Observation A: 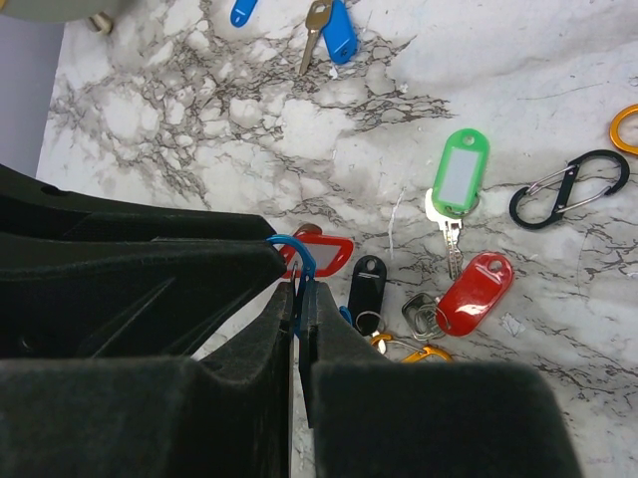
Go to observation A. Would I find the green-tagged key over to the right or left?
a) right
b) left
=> a
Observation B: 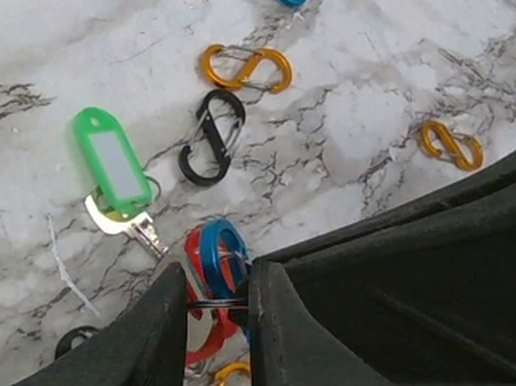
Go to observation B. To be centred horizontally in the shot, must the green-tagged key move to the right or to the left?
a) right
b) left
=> a
